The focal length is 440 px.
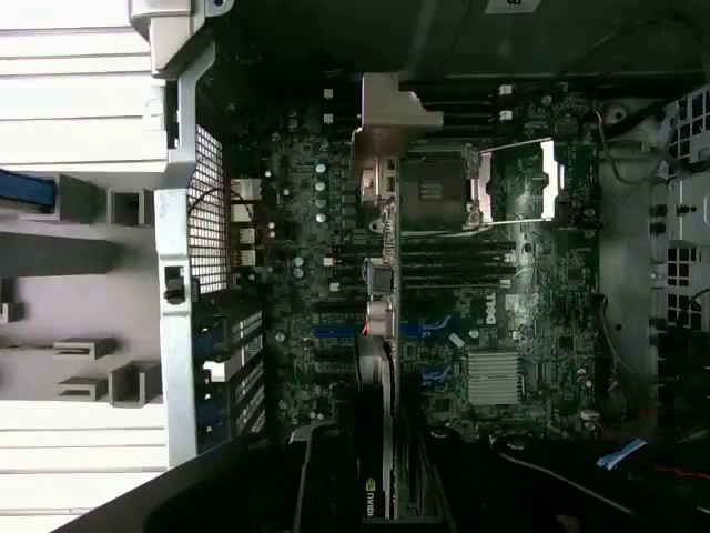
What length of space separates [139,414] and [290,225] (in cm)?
21.9

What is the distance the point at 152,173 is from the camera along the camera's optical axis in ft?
1.260

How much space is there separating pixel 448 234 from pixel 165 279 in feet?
0.747

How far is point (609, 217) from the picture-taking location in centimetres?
37.1

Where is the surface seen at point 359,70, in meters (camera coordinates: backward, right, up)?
(-0.349, 0.005, 0.161)

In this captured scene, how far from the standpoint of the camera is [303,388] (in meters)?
0.373

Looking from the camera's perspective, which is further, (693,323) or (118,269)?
(118,269)

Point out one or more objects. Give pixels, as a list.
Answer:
- gpu [379,279]

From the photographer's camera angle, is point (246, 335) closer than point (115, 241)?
Yes

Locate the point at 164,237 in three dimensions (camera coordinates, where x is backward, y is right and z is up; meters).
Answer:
(-0.221, -0.096, 0.018)

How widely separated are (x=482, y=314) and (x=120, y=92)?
37.4 centimetres

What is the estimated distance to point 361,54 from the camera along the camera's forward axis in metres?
0.322

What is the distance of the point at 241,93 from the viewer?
0.302 meters

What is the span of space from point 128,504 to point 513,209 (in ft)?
1.139

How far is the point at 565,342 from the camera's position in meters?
0.364

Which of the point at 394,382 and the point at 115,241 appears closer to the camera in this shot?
the point at 394,382

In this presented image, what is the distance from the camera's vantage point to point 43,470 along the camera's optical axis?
396 millimetres

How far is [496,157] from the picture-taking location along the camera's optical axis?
14.21 inches
